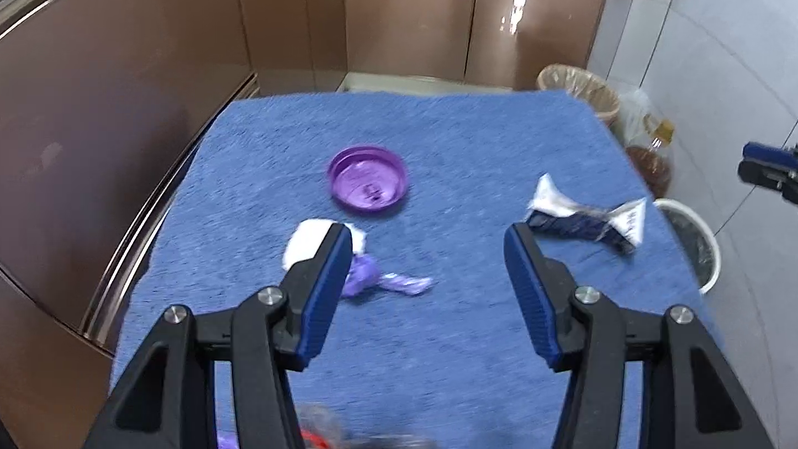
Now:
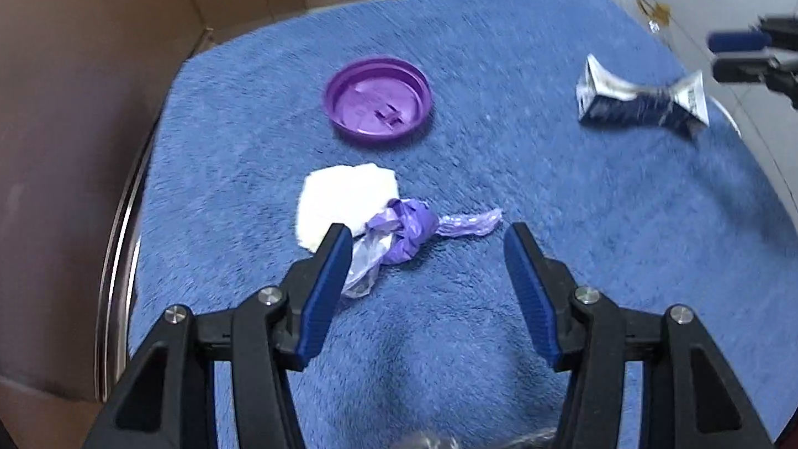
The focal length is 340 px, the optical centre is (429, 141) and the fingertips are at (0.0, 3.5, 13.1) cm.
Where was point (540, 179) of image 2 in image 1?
[472, 265]
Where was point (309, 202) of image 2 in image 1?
[298, 240]
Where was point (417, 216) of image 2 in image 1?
[367, 266]
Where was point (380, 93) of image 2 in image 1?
[372, 173]
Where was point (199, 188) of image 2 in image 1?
[220, 206]
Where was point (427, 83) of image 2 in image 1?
[407, 174]
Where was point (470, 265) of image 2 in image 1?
[398, 312]
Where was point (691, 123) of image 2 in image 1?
[625, 244]
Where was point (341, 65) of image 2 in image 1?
[348, 145]
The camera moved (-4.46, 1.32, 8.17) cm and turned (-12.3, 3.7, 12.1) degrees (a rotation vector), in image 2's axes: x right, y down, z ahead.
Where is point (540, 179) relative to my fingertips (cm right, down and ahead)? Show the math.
Same point in image 1: (472, 265)
Lens distortion: small
Corrected for the turn = (472, 265) rotated by (12.3, -3.7, -12.1) degrees = (465, 178)
Parallax in x = 465 − 540 = -75 px
Pixels from centre = 465 − 429 = 36 px
Depth = (focal length × move right − pixels from centre × move ahead) ÷ parallax = (340 × (-4.46) − 36 × 8.17) ÷ (-75) = (-1516.4 − 294.12) ÷ (-75) = -1810.52 ÷ (-75) = 24.1 cm
Right of the camera ≈ 8.2 cm
Down from the camera ≈ 2.8 cm
Offset = (right, down, depth) − fingertips = (8.2, 2.8, 24.1) − (0.0, 3.5, 13.1) = (8.2, -0.7, 11.0) cm
Between the fingers? no
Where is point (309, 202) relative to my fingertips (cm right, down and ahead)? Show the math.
Same point in image 1: (298, 240)
Lens distortion: too large to triangulate
Depth by eye ≈ 21.5 cm
Right of the camera ≈ -8.0 cm
Down from the camera ≈ 4.1 cm
Offset = (right, down, depth) − fingertips = (-8.0, 4.1, 21.5) − (0.0, 3.5, 13.1) = (-8.0, 0.6, 8.4) cm
Between the fingers? no
